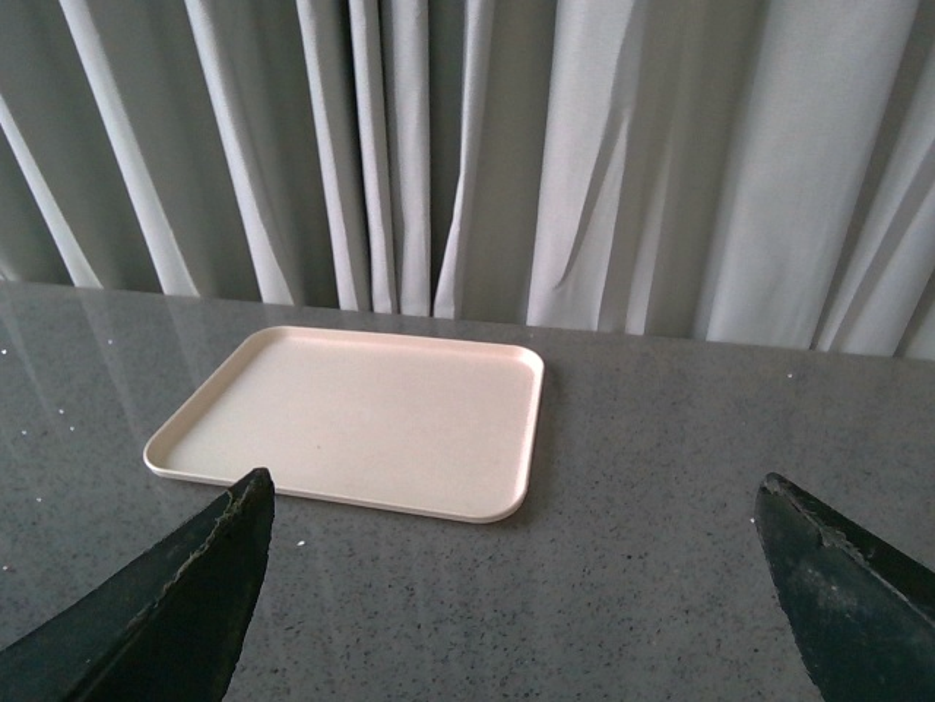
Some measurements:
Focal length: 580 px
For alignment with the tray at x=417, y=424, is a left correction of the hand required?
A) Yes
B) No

A

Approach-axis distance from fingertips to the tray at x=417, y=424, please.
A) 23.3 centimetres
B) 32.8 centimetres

B

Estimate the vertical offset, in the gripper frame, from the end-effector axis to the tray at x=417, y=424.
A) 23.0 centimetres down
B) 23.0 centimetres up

A

